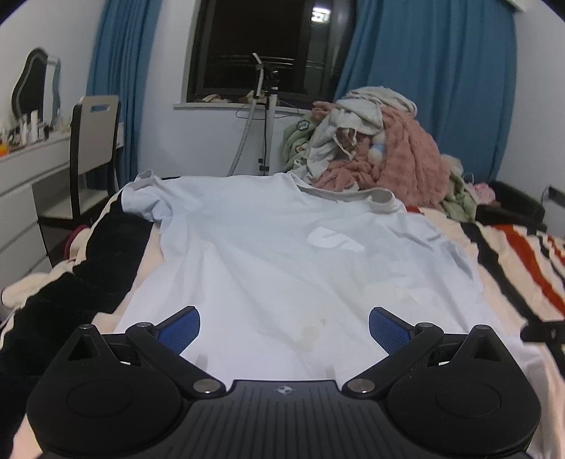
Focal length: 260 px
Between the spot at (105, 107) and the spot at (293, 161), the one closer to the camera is the spot at (105, 107).
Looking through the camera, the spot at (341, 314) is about 286mm away.
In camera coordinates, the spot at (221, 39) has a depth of 1311mm.
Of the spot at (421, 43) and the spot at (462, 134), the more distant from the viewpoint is the spot at (462, 134).
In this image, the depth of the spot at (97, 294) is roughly 227mm.
